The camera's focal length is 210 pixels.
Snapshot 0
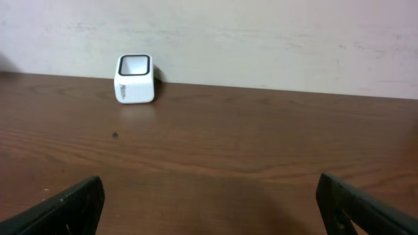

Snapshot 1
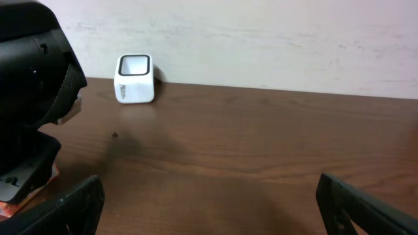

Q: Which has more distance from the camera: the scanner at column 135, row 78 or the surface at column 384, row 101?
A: surface at column 384, row 101
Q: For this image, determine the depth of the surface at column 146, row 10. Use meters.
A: 0.525
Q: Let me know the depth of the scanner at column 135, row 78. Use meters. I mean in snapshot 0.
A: 0.476
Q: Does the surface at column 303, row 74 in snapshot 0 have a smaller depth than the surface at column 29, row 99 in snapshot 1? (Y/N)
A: N
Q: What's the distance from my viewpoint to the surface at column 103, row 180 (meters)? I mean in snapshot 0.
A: 0.310
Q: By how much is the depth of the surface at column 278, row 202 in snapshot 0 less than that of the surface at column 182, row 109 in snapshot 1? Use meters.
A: 0.204
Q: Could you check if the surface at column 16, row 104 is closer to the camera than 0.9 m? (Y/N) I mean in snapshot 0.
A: Y
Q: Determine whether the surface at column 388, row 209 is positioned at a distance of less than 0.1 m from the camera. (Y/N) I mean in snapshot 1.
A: Y
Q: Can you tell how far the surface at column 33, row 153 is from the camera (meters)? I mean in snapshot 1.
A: 0.203
